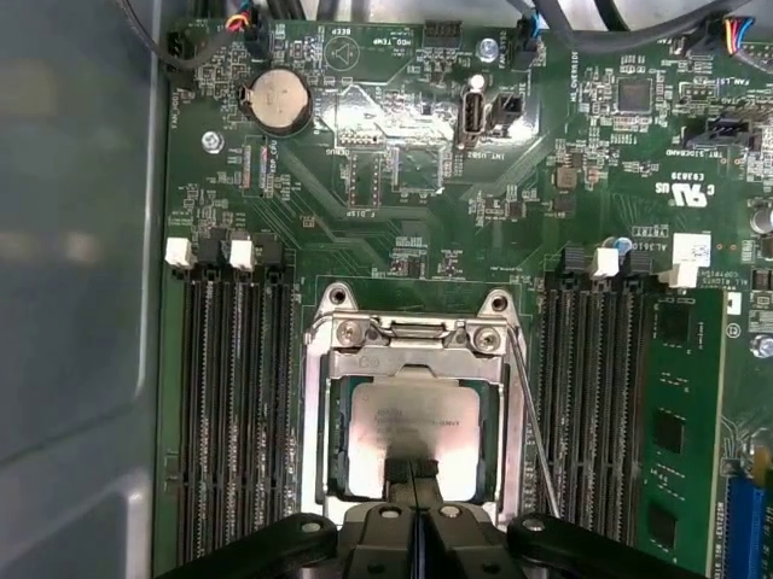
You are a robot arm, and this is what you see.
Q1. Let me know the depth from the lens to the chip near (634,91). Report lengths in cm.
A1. 16.5 centimeters

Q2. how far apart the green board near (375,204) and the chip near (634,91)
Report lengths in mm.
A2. 98 millimeters

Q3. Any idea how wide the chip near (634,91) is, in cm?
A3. 1.1 centimeters

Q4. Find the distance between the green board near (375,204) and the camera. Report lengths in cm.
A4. 16.6 centimeters

